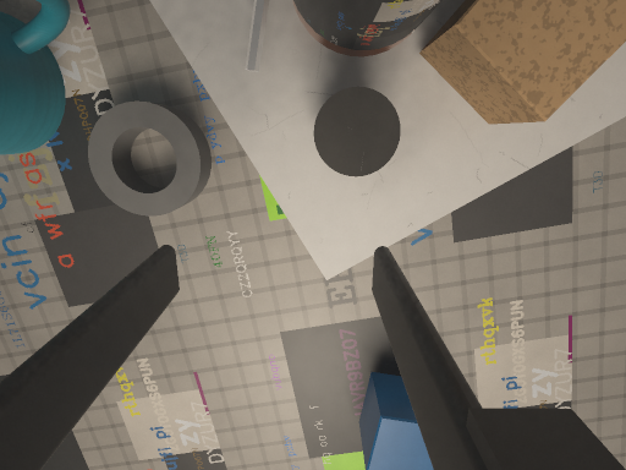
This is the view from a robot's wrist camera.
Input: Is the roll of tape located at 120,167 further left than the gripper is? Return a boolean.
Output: true
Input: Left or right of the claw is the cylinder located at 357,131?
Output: right
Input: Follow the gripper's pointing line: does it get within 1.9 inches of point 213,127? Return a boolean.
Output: false
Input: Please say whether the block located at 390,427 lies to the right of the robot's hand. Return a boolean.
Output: true
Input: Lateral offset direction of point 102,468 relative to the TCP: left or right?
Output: left
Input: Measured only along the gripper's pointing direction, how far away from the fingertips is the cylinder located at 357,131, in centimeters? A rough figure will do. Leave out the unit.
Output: 1
